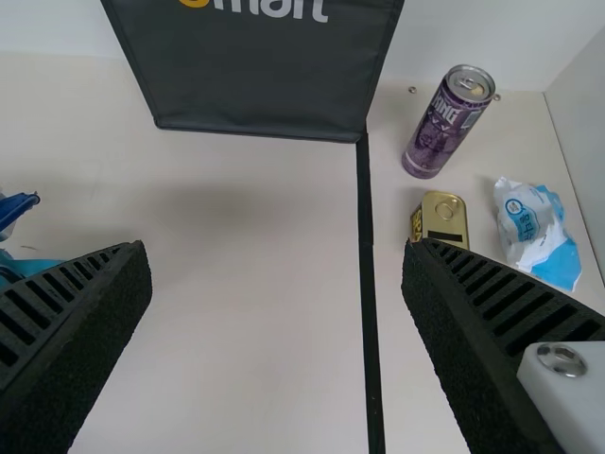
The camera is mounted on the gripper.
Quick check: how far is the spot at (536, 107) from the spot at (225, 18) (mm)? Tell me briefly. About 515 mm apart.
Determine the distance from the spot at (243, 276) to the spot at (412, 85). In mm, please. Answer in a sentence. My estimate is 413 mm.
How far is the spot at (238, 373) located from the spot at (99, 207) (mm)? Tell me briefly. Best guess: 271 mm.
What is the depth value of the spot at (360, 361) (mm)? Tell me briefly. 413 mm, roughly.
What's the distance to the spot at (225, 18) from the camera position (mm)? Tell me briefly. 377 mm.
